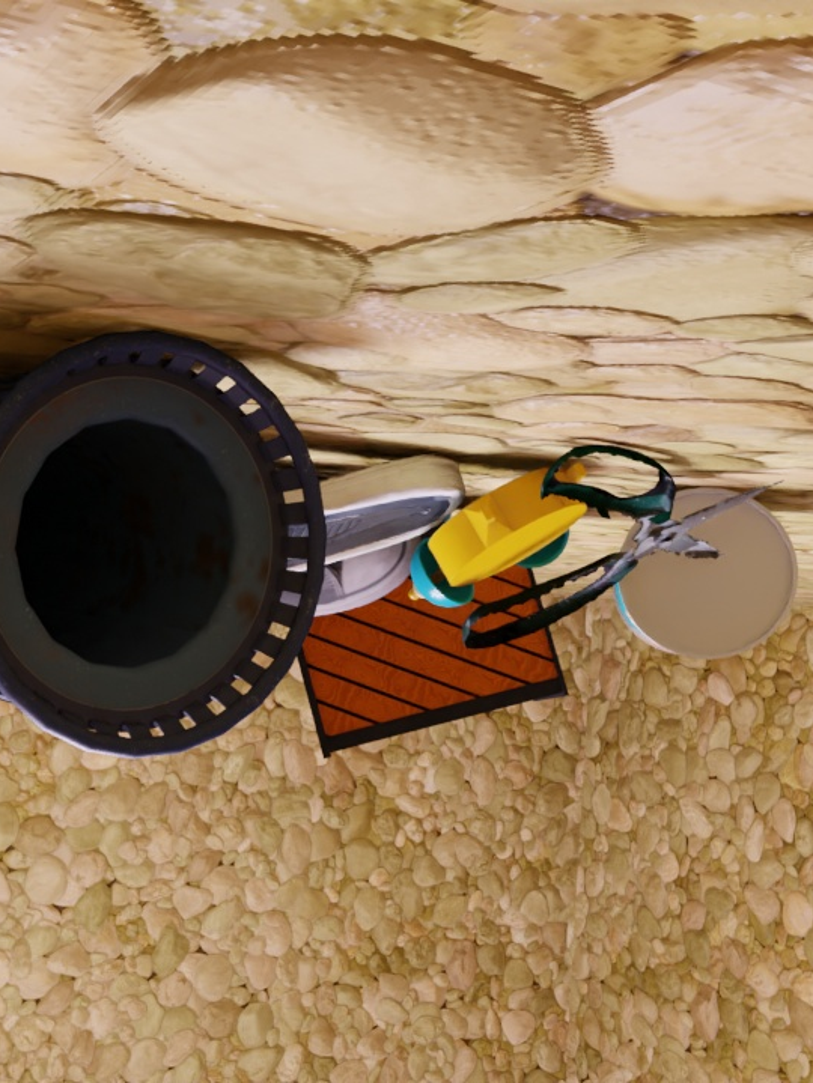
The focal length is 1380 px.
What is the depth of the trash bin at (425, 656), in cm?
101.4
